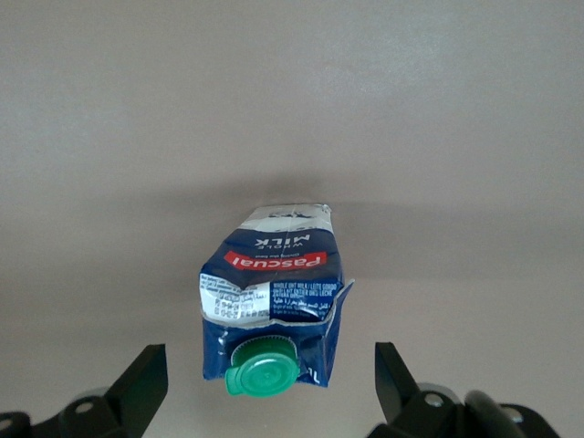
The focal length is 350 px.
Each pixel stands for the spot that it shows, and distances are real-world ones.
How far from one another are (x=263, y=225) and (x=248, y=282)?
0.098 metres

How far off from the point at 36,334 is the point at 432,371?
46.9 centimetres

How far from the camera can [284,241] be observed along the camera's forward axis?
0.741 ft

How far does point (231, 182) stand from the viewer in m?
0.354

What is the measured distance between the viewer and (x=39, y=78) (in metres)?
0.343

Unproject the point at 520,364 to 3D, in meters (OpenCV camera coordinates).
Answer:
(0.245, 0.156, 0.379)

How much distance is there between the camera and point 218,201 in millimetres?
361

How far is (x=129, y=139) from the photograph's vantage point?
0.352 metres

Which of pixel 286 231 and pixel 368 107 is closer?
pixel 286 231

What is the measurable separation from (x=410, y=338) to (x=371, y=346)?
0.042 meters

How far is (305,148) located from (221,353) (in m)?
0.221

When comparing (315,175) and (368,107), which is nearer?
(368,107)

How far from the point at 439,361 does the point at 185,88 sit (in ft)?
1.274

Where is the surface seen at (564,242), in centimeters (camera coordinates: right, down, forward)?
(26.3, 2.1, 34.0)

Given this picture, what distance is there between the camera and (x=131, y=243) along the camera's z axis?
1.251 ft

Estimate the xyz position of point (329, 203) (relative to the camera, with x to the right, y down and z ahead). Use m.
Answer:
(0.035, -0.016, 0.351)

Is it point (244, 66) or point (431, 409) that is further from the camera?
point (244, 66)

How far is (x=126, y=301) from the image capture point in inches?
15.78

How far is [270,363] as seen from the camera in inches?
6.31

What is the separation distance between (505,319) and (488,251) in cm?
8.0

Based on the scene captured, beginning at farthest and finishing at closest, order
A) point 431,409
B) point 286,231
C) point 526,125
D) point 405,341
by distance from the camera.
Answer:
point 405,341 → point 526,125 → point 286,231 → point 431,409

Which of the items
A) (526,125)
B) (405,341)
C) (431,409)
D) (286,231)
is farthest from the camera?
(405,341)

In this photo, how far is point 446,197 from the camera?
339mm
